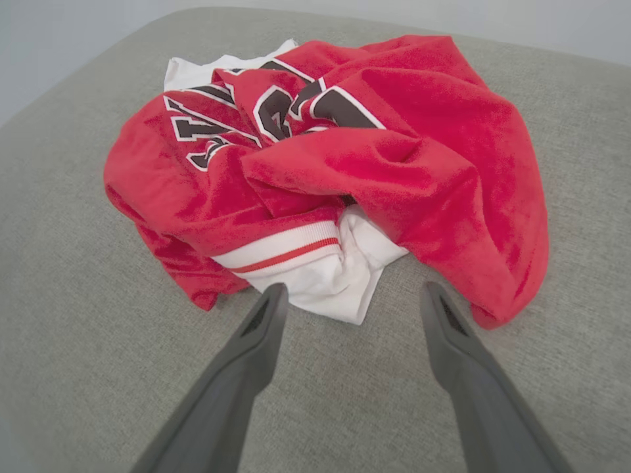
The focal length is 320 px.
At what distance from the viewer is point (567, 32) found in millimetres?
364

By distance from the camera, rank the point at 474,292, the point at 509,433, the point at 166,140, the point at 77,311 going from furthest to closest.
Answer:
the point at 77,311 → the point at 166,140 → the point at 474,292 → the point at 509,433

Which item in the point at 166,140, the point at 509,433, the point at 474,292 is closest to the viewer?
the point at 509,433

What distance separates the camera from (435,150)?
0.520ft

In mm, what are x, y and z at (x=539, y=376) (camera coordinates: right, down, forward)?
(101, 64, 138)

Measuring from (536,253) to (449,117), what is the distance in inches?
3.40

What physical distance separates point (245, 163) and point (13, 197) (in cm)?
29.4

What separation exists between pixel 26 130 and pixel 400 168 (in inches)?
16.75

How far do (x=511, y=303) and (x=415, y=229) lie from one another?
0.056m

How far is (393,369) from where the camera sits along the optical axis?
157mm

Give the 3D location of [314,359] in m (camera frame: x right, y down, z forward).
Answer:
(0.000, 0.063, 0.170)

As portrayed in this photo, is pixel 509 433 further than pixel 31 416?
No

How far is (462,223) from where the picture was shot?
156 mm

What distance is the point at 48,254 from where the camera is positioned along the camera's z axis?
10.52 inches

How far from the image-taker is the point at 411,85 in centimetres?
17.2

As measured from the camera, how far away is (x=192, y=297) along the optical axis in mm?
185

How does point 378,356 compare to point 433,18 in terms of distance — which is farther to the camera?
point 433,18

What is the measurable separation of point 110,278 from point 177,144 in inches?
4.42

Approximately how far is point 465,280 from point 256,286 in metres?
0.103

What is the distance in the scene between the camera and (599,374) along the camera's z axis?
0.132 meters

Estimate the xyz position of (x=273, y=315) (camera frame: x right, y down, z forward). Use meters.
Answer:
(-0.012, 0.022, 0.095)

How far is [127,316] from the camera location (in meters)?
0.218

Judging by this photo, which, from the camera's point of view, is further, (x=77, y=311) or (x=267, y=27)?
(x=267, y=27)
